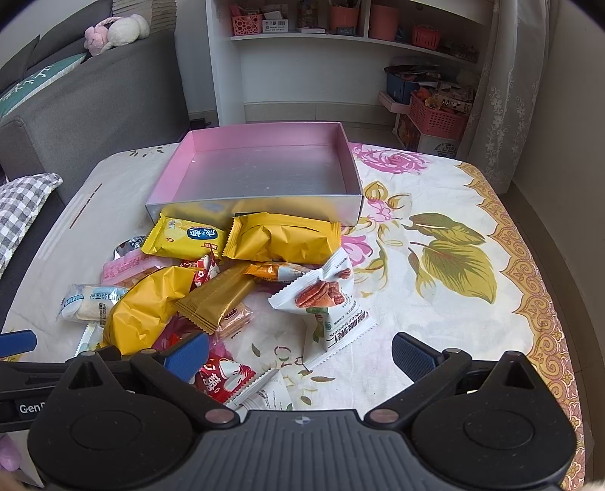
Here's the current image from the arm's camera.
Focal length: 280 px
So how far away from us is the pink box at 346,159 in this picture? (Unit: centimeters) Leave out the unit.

36.6

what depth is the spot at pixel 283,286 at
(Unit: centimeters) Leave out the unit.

27.4

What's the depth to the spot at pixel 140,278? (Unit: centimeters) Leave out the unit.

25.6

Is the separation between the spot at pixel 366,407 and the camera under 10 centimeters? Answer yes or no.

no

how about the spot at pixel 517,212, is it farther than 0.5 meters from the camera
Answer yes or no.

yes

